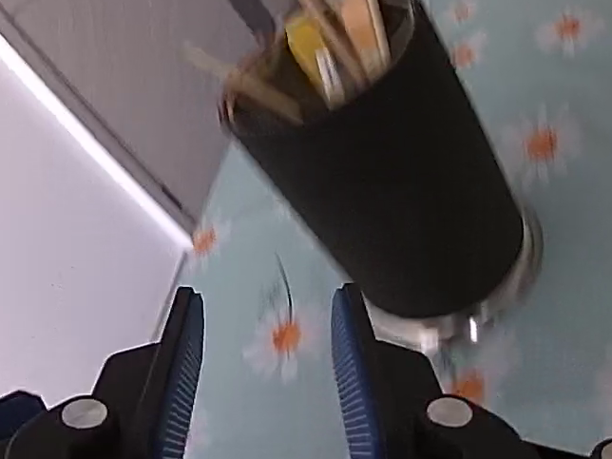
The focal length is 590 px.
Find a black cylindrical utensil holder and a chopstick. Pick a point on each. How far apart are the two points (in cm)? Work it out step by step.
Black cylindrical utensil holder: at (392, 176), depth ≈ 24.0 cm
Chopstick: at (260, 94), depth ≈ 29.0 cm
Difference across the image ≈ 6.8 cm
Depth difference = 29.0 - 24.0 = 5.0 cm
Total distance = √(difference across the image² + depth difference²) = √(6.8² + 5.0²) = 8.4 cm
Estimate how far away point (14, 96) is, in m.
1.625
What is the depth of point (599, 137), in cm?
33.0
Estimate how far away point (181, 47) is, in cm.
150.0
